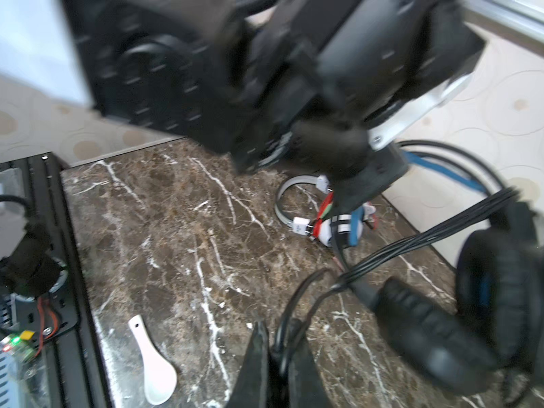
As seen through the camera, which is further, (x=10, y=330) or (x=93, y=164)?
(x=93, y=164)

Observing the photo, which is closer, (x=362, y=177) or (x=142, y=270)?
(x=362, y=177)

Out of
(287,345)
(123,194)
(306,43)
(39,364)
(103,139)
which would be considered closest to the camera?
(287,345)

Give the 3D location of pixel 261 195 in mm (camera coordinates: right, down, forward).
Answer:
(-27, -21, 595)

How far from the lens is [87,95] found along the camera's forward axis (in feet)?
0.341

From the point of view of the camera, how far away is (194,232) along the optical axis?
510mm

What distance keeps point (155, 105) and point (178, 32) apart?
0.105 ft

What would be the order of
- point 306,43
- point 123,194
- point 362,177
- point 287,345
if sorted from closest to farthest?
point 287,345, point 306,43, point 362,177, point 123,194

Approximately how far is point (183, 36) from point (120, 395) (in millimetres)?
463

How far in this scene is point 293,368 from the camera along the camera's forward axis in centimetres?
6.8

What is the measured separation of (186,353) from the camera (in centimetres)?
39.0

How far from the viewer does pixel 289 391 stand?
6.3cm

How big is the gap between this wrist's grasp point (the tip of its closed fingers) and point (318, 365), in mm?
389

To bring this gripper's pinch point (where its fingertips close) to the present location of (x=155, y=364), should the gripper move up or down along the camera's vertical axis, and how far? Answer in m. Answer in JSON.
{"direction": "down", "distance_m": 0.187}

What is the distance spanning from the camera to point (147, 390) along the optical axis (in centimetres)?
34.8

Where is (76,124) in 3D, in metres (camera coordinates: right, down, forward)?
(-0.462, -0.176, 0.554)

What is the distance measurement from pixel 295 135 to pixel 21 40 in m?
0.118

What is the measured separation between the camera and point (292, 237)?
540mm

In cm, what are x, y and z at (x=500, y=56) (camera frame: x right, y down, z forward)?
(41.0, -24.7, 39.3)

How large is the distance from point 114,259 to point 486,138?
2.552 feet

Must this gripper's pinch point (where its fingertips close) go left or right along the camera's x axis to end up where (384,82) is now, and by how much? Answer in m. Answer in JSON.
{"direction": "right", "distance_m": 0.051}

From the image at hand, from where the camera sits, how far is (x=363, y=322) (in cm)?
45.9

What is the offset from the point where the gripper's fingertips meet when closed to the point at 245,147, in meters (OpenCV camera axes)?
(-0.016, -0.078, 0.030)

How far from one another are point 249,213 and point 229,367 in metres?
0.290

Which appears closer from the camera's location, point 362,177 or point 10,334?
point 362,177

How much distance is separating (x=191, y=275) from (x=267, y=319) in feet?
0.553

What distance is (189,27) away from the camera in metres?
0.086
